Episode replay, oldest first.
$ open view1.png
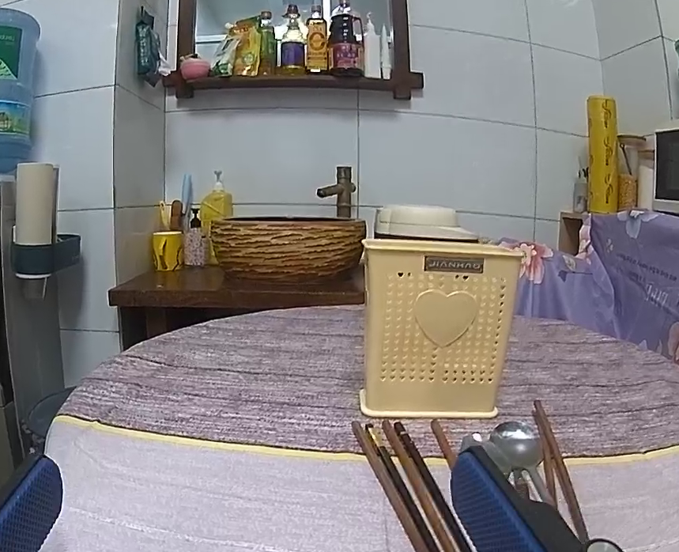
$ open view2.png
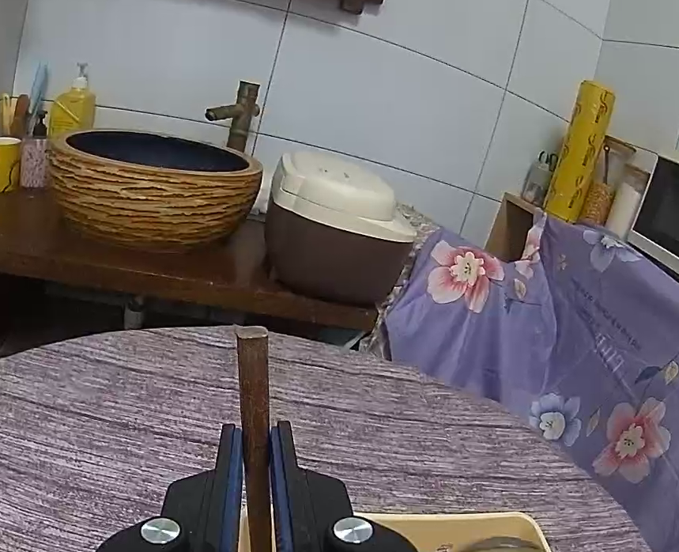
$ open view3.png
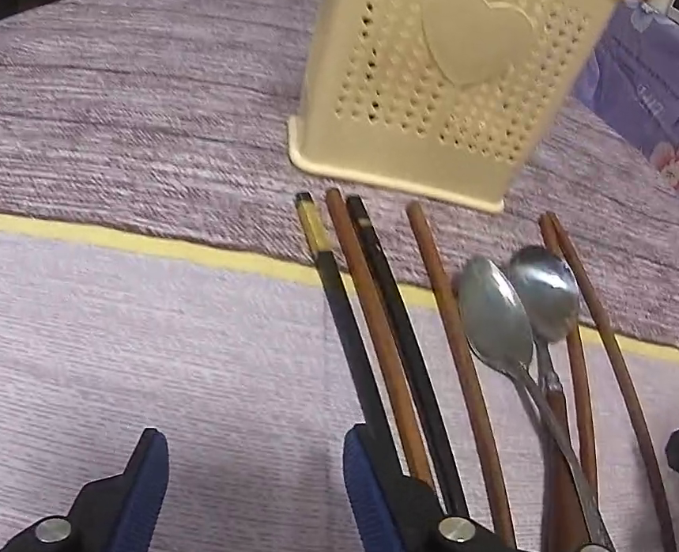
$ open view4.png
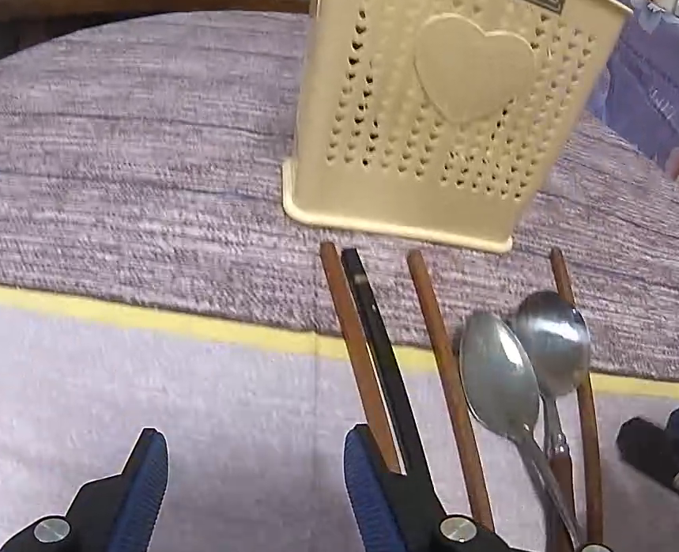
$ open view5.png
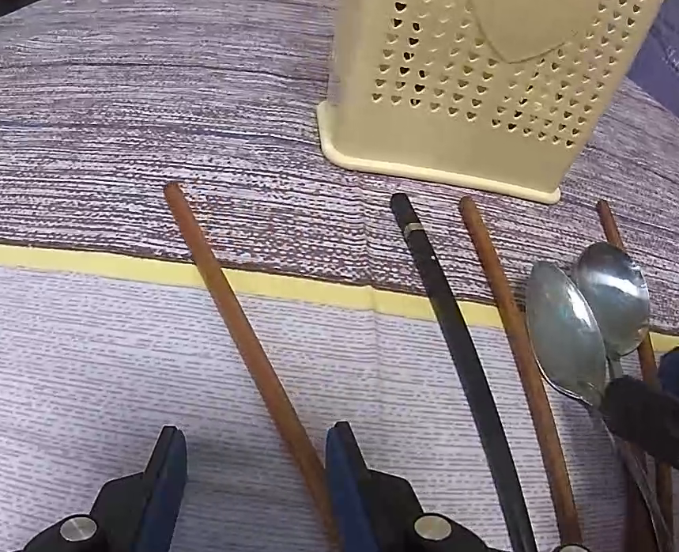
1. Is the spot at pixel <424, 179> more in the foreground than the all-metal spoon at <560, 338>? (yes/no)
No.
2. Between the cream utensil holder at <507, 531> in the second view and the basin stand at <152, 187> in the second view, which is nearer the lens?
The cream utensil holder is the nearer one.
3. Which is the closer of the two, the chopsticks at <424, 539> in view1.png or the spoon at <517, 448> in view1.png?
The chopsticks are closer to the camera.
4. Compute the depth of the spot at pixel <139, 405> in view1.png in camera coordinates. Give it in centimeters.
About 42.3 cm from the camera.
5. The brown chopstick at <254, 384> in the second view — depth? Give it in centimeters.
11.2 cm, roughly.
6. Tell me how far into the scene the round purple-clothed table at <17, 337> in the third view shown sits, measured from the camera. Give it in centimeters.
Roughly 13.9 cm.
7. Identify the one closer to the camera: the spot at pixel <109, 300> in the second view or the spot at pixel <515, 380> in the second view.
The spot at pixel <515, 380> in the second view, I think.
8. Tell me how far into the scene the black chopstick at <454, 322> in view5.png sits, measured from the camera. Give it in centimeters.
Approximately 17.0 cm.
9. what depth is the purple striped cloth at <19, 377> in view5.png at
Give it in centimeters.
Roughly 12.1 cm from the viewpoint.
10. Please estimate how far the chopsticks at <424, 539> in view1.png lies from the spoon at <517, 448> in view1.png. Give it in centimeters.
Roughly 12.8 cm.
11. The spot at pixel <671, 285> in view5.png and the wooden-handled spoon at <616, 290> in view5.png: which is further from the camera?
Looks like the spot at pixel <671, 285> in view5.png.
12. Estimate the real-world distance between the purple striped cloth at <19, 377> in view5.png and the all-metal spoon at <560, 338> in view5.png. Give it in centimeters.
Estimated: 18.4 cm.
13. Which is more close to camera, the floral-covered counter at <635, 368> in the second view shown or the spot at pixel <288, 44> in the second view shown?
The floral-covered counter at <635, 368> in the second view shown, it seems.
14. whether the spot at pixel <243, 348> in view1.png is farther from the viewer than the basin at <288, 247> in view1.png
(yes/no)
No.
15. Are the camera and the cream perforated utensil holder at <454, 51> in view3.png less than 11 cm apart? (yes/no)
No.
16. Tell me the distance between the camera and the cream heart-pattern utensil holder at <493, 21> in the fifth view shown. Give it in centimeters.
Roughly 16.9 cm.
